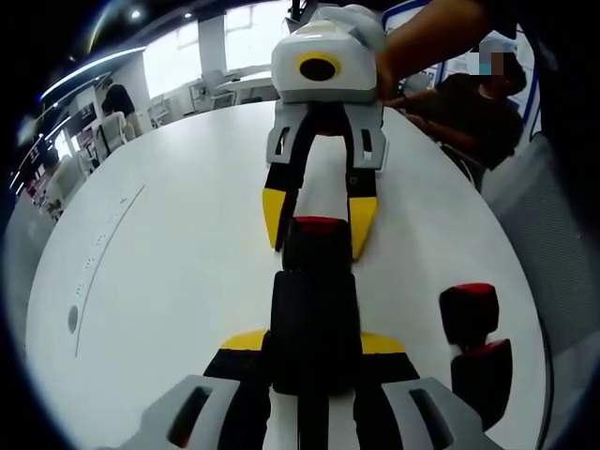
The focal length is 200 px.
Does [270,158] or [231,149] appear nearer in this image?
[270,158]

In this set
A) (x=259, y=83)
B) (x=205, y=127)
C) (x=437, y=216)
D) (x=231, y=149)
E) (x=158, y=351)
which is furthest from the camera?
(x=259, y=83)

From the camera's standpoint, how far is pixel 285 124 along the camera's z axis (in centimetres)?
14.6

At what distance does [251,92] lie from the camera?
1785 millimetres

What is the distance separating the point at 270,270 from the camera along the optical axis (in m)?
0.155

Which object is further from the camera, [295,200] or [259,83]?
[259,83]

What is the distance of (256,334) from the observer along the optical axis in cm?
9.7

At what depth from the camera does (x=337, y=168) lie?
24.4 cm

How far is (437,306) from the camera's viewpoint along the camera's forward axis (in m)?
0.132

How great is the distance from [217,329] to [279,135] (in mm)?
161

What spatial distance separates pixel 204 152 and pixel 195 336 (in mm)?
304

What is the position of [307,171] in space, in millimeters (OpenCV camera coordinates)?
(-1, -86, 240)

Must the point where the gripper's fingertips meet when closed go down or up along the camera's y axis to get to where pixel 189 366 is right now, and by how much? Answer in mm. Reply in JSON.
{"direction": "down", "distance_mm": 34}

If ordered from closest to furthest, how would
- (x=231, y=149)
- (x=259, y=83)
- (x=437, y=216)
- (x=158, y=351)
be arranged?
1. (x=158, y=351)
2. (x=437, y=216)
3. (x=231, y=149)
4. (x=259, y=83)

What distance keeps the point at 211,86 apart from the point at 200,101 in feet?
7.477

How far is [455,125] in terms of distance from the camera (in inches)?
22.44

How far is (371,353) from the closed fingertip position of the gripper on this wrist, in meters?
0.045

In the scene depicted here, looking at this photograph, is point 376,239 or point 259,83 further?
point 259,83

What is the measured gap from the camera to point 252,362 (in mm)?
73

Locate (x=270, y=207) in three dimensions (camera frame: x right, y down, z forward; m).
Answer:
(-0.031, -0.025, 0.153)

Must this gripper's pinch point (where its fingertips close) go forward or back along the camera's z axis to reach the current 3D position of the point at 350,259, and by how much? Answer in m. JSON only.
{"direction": "forward", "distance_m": 0.033}

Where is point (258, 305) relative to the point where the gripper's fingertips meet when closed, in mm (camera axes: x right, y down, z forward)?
(-41, -10, 21)

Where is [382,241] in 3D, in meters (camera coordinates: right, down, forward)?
(0.067, 0.002, 0.172)

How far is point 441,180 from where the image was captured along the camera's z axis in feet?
0.794

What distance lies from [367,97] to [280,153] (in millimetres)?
86

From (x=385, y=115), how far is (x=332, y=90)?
0.429 meters

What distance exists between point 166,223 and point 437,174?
0.383 m
